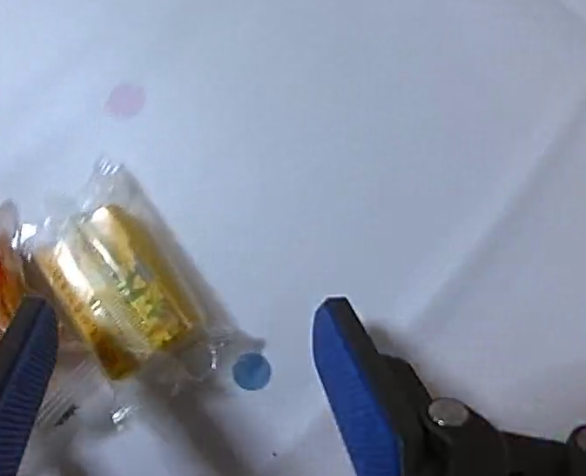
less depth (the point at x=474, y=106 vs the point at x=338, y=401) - The point at x=338, y=401
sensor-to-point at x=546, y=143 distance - 0.143 m
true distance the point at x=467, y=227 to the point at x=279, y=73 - 0.070 m
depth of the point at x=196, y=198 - 0.150 m
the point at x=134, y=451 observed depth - 0.143 m
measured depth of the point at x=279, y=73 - 0.152 m
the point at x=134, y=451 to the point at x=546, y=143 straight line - 0.149 m
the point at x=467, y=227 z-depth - 0.143 m
